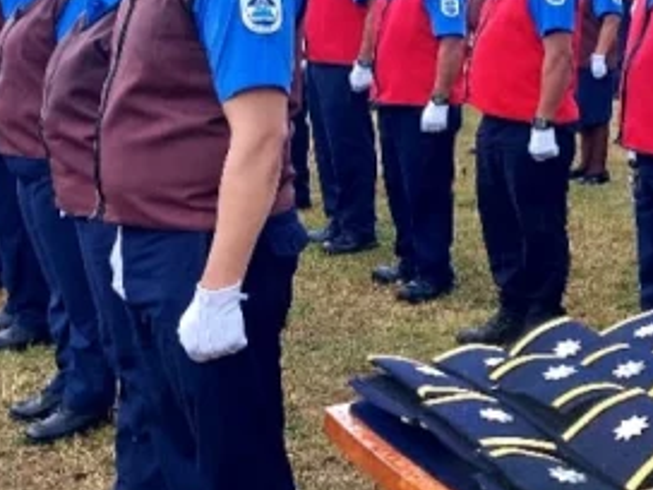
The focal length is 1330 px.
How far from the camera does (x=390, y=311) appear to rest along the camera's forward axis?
7.40 metres

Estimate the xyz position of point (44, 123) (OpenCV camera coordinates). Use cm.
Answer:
(-93, -41, 462)

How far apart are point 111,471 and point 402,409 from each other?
419cm

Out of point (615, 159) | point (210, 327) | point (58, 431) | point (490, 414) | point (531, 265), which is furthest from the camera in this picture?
point (615, 159)

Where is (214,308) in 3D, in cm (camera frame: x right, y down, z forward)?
(-26, 15, 333)

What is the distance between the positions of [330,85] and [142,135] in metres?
5.32

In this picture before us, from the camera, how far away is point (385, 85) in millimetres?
7927

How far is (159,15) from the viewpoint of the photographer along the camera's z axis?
11.5 ft

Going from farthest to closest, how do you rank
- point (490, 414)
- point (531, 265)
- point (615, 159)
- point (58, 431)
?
point (615, 159), point (531, 265), point (58, 431), point (490, 414)

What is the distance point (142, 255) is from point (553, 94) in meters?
3.33

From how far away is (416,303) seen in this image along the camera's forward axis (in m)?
7.55

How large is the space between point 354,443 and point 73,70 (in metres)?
3.28

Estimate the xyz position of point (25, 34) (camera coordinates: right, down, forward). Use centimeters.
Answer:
(-125, -89, 579)

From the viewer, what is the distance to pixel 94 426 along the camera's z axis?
19.4 feet

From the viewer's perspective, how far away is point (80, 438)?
5.80 metres

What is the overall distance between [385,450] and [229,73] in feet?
6.63

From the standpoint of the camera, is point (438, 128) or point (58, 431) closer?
point (58, 431)

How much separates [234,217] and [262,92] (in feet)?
1.03

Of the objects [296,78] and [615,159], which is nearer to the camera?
[296,78]

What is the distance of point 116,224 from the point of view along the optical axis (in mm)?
3739

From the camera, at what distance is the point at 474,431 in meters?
1.28

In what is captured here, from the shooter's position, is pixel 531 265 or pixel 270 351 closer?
pixel 270 351

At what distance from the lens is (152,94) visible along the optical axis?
3566 mm
